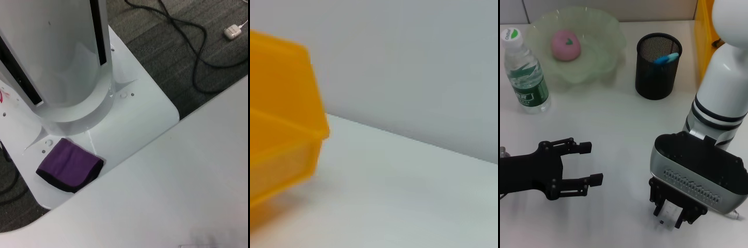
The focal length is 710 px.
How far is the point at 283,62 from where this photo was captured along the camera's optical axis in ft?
1.822

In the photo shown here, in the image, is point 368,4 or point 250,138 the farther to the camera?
point 368,4

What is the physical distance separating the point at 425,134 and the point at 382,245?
34.8 centimetres

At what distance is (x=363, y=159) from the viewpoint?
73.2 cm

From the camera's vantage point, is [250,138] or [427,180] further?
[427,180]

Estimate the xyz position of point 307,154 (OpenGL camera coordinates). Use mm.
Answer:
(-50, -23, -534)

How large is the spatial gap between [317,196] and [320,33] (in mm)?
329

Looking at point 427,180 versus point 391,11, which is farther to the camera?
point 391,11

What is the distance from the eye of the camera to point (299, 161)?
1.716 ft

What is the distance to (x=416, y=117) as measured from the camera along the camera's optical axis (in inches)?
33.96

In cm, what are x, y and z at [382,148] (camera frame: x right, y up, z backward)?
(0.9, -2.7, -78.2)

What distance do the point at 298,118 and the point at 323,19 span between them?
13.32 inches

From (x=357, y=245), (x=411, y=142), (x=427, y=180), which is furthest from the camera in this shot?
(x=411, y=142)

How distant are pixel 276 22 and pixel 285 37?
0.073ft

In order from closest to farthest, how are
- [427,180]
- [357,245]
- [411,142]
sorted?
[357,245] < [427,180] < [411,142]

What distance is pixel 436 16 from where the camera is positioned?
835mm

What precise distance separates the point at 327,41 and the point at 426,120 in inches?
6.18

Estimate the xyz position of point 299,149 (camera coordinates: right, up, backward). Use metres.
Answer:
(-0.054, -0.019, -0.514)

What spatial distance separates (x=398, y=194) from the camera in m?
0.647

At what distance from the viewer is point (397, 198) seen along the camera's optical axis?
0.637 m

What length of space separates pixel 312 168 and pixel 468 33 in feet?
1.149

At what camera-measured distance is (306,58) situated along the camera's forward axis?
21.69 inches

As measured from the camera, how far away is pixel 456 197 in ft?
2.222
